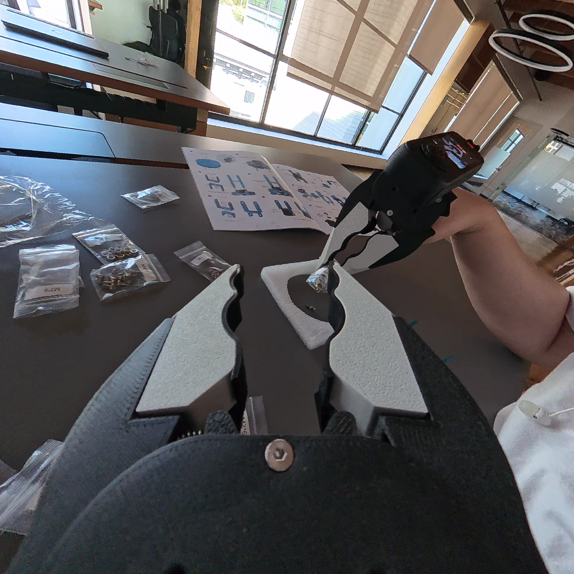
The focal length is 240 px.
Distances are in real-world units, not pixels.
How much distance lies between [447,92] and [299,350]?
7002mm

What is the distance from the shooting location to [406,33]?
3857 mm

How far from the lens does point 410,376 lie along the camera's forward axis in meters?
0.07

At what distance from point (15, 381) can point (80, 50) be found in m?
1.49

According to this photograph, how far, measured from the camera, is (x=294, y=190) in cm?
53.4

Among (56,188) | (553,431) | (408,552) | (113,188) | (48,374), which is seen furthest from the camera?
(113,188)

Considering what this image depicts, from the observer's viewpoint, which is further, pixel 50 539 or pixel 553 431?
pixel 553 431

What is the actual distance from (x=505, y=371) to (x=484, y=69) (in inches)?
294.95

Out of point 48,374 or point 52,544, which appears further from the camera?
point 48,374

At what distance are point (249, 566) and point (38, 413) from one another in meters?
0.19

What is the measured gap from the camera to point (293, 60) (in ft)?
10.87

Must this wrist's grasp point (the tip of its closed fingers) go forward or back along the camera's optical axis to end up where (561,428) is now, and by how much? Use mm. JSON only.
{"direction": "forward", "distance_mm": 63}

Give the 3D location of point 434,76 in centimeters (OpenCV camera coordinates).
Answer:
(295.7, -423.0, 483.7)

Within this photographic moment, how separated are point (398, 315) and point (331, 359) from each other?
310 mm

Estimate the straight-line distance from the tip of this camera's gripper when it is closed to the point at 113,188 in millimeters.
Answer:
316

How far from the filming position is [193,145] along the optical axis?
0.53 metres

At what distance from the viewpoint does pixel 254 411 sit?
0.633ft

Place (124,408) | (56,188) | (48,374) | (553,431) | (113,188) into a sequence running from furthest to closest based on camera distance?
(113,188)
(56,188)
(553,431)
(48,374)
(124,408)

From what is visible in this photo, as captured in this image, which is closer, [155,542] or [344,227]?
[155,542]

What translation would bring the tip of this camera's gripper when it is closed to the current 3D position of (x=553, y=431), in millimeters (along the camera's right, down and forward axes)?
(242, 145, 66)

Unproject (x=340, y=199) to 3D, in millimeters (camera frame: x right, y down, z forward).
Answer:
(134, -220, 604)

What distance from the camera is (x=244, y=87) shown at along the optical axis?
328.3cm

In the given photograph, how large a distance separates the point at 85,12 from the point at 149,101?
5.432 ft

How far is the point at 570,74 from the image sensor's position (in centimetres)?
488.9

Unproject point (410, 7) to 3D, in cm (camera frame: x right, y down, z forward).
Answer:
(183.8, -417.4, 359.8)

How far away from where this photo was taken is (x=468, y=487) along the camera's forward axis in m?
0.05

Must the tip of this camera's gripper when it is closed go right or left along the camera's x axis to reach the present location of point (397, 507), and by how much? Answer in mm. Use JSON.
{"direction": "right", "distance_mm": 20}
